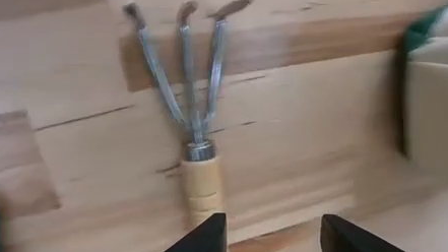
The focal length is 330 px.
Measured at the fingertips, my distance to the wooden-handled fork @ x=192, y=121 is 75 mm.
